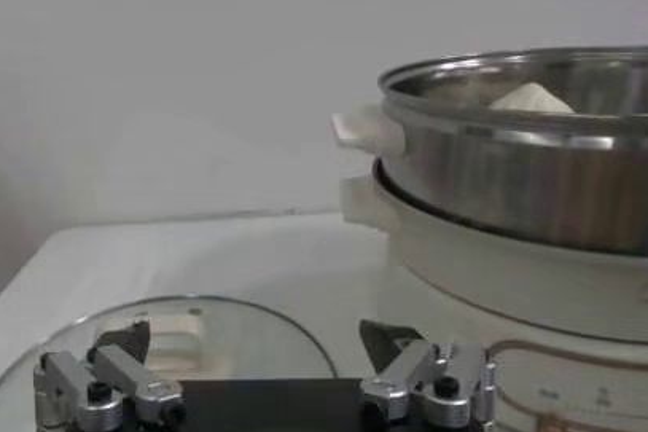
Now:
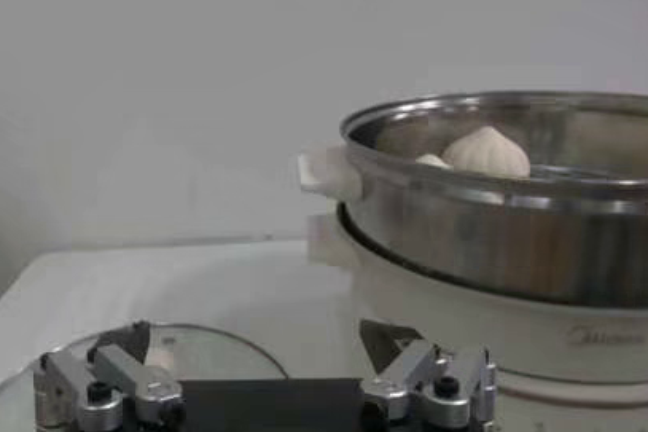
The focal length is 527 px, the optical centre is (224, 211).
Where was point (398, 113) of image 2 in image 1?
[438, 72]
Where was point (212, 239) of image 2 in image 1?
[233, 213]
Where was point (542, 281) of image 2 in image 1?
[610, 231]
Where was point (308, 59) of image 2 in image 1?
[333, 23]
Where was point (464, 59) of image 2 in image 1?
[498, 21]
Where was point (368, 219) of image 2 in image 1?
[411, 173]
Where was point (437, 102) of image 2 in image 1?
[479, 61]
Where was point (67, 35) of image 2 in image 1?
[84, 1]
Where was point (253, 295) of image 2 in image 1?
[279, 267]
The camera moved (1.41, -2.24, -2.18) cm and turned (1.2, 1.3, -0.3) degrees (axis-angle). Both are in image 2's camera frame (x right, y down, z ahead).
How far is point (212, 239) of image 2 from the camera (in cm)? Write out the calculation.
Match in image 1: (233, 213)
Lens distortion: small
Corrected for the turn = (233, 213) rotated by (-1.2, -1.3, 0.3) degrees = (221, 224)
Disparity in y = 224 - 239 = -15 px
Pixels from centre = 224 - 211 = 13 px
Depth = (focal length * move down - pixels from centre * move ahead) / disparity = (527 * (-2.24) - 13 * (-2.18)) / (-15) = (-1180.48 - (-28.34)) / (-15) = -1152.14 / (-15) = 76.8 cm
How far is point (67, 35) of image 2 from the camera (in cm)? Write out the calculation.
Match in image 1: (84, 1)
Lens distortion: small
Corrected for the turn = (84, 1) rotated by (-1.2, -1.3, 0.3) degrees = (73, 12)
Disparity in y = 12 - 35 = -23 px
Pixels from centre = 12 - 211 = -199 px
Depth = (focal length * move down - pixels from centre * move ahead) / disparity = (527 * (-2.24) - (-199) * (-2.18)) / (-23) = (-1180.48 - 433.82) / (-23) = -1614.3 / (-23) = 70.2 cm
